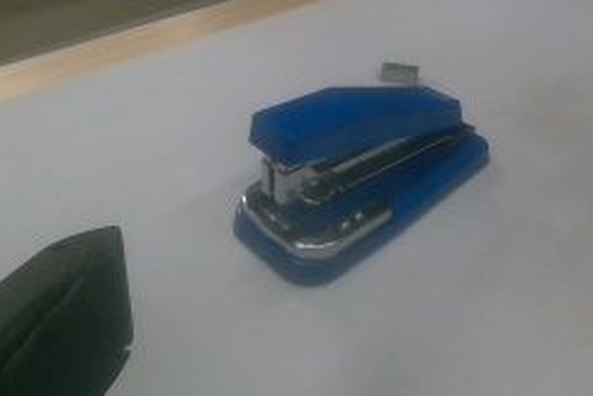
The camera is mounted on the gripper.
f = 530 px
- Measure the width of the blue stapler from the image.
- Side to side, the width of the blue stapler is about 7.3 cm.
